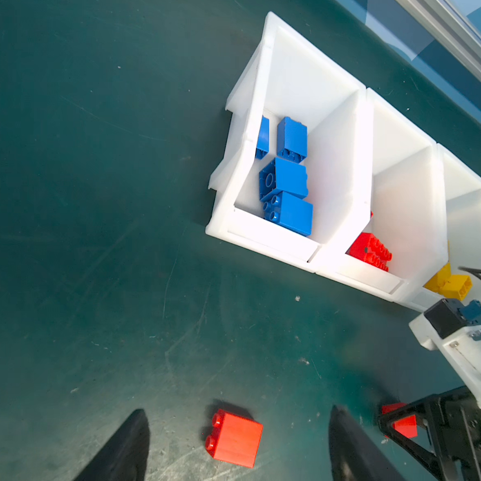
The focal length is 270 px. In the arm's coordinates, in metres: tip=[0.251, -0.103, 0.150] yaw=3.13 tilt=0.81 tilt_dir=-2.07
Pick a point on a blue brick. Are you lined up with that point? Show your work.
Blue brick: pixel (288, 211)
Spot straight below the gripper: (156, 360)
Error right in the picture: about 0.109 m
Error up in the picture: about 0.124 m
Picture right, in the arm's axes = (cos(yaw), sin(yaw)) = (cos(3.13), sin(3.13)) = (-1.000, 0.012)
Picture up, in the arm's axes = (-sin(yaw), cos(yaw)) = (-0.012, -1.000)
Move = error right * picture right + error up * picture up = 0.109 * (-1.000, 0.012) + 0.124 * (-0.012, -1.000) = (-0.110, -0.123) m
New position = tip + move = (0.251, -0.103) + (-0.110, -0.123) = (0.141, -0.226) m
Length of the move = sqrt((-0.110)^2 + (-0.123)^2) = 0.165 m
Lined up (within 0.02 m)? 0.165 >= 0.02, so no
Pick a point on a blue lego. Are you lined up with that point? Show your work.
Blue lego: pixel (293, 132)
Spot straight below the gripper: (156, 360)
Error right in the picture: about 0.131 m
Error up in the picture: about 0.222 m
Picture right, in the arm's axes = (cos(yaw), sin(yaw)) = (cos(3.13), sin(3.13)) = (-1.000, 0.012)
Picture up, in the arm's axes = (-sin(yaw), cos(yaw)) = (-0.012, -1.000)
Move = error right * picture right + error up * picture up = 0.131 * (-1.000, 0.012) + 0.222 * (-0.012, -1.000) = (-0.134, -0.220) m
New position = tip + move = (0.251, -0.103) + (-0.134, -0.220) = (0.117, -0.323) m
Length of the move = sqrt((-0.134)^2 + (-0.220)^2) = 0.258 m
Lined up (within 0.02 m)? 0.258 >= 0.02, so no
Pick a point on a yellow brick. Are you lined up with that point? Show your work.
Yellow brick: pixel (457, 287)
Spot straight below the gripper: (156, 360)
Error right in the picture: about 0.354 m
Error up in the picture: about 0.066 m
Picture right, in the arm's axes = (cos(yaw), sin(yaw)) = (cos(3.13), sin(3.13)) = (-1.000, 0.012)
Picture up, in the arm's axes = (-sin(yaw), cos(yaw)) = (-0.012, -1.000)
Move = error right * picture right + error up * picture up = 0.354 * (-1.000, 0.012) + 0.066 * (-0.012, -1.000) = (-0.355, -0.062) m
New position = tip + move = (0.251, -0.103) + (-0.355, -0.062) = (-0.104, -0.165) m
Length of the move = sqrt((-0.355)^2 + (-0.062)^2) = 0.360 m
Lined up (within 0.02 m)? 0.360 >= 0.02, so no
